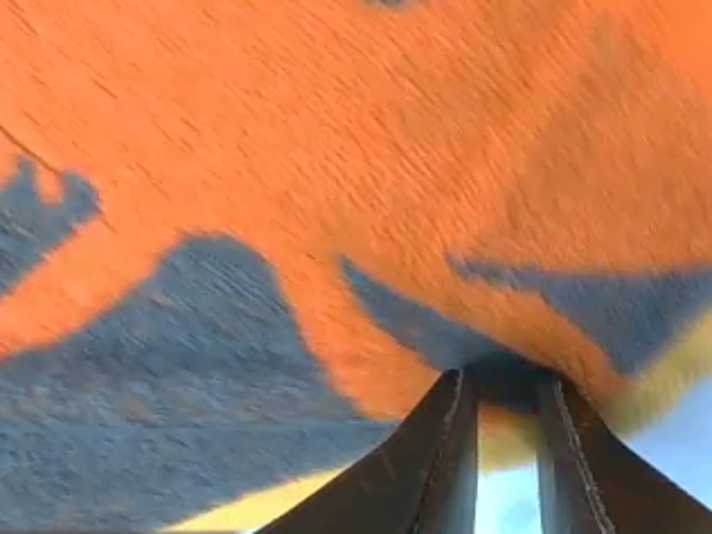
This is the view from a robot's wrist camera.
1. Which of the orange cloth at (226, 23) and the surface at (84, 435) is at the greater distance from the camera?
The surface at (84, 435)
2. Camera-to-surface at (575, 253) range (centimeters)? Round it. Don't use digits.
Thirteen centimetres
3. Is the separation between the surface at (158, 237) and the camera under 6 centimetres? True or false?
False
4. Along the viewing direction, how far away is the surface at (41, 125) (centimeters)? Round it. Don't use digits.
Sixteen centimetres
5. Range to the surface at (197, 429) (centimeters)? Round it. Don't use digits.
Eighteen centimetres
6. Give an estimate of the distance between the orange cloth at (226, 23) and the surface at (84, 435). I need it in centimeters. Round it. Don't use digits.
Ten centimetres
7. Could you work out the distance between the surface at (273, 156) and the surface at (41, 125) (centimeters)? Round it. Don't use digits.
Four centimetres
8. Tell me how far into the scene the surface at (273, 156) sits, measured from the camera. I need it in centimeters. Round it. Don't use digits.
Fourteen centimetres
